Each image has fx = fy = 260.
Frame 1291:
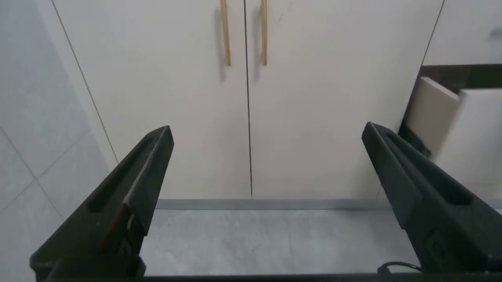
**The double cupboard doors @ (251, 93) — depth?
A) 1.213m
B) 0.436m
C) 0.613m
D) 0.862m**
C

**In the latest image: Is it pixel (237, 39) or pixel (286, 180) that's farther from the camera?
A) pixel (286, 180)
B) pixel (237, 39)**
A

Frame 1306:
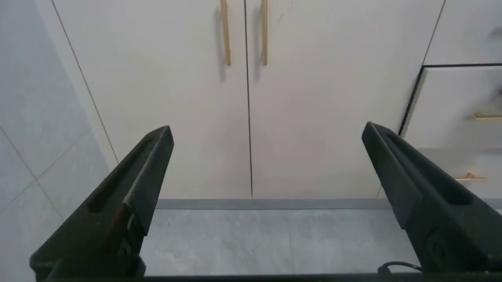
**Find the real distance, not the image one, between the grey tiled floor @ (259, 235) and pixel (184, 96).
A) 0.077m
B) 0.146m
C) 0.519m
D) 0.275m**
C

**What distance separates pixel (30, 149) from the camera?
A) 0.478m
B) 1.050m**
A

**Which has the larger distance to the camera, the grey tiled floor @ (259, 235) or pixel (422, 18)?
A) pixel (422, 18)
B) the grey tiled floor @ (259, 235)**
B

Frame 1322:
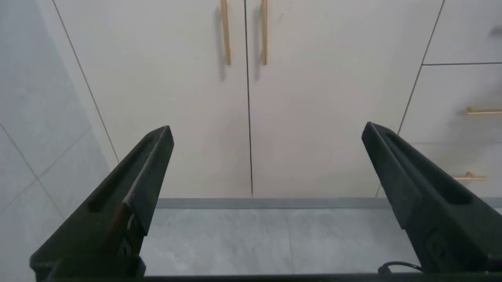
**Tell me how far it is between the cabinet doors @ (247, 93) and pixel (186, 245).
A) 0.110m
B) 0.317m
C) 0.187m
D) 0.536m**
D

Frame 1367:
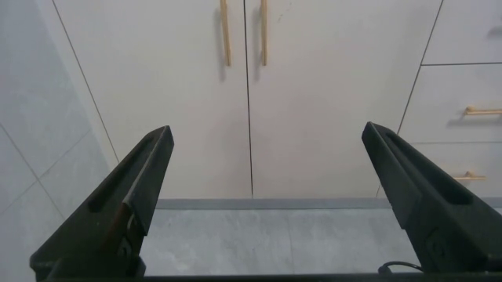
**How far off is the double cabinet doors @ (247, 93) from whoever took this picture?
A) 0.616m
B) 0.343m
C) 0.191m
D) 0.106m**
A

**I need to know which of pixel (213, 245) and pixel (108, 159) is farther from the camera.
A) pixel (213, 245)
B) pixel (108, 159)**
A

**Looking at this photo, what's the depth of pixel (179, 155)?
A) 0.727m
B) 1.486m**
A

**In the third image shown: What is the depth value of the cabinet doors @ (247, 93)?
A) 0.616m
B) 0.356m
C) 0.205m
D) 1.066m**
A

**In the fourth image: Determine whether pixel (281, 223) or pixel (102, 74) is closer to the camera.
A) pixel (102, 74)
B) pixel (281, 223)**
A

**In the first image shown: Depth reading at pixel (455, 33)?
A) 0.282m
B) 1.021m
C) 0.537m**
C

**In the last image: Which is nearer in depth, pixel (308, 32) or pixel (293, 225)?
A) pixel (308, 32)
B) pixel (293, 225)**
A

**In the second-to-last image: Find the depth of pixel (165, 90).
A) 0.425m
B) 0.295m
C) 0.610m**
C

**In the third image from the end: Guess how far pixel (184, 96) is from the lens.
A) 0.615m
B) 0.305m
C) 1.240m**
A

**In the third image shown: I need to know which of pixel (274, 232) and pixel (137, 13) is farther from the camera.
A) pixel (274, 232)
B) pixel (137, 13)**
A

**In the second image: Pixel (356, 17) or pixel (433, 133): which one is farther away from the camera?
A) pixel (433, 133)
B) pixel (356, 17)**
A

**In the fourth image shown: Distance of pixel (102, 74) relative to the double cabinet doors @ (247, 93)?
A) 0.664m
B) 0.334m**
B

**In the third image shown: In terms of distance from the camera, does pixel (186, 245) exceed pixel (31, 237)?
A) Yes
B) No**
A

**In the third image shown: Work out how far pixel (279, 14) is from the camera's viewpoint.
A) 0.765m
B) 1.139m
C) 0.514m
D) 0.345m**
C

